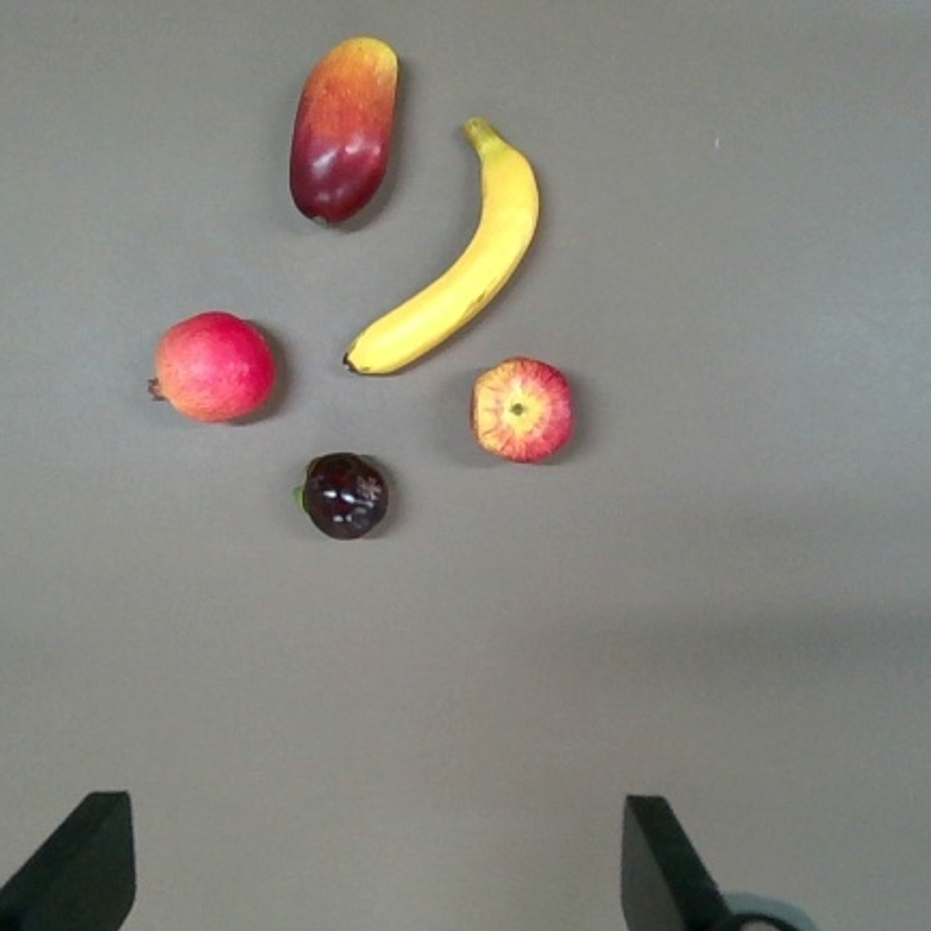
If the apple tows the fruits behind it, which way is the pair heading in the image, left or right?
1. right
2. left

1. right

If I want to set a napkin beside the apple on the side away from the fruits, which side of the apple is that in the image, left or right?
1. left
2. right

2. right

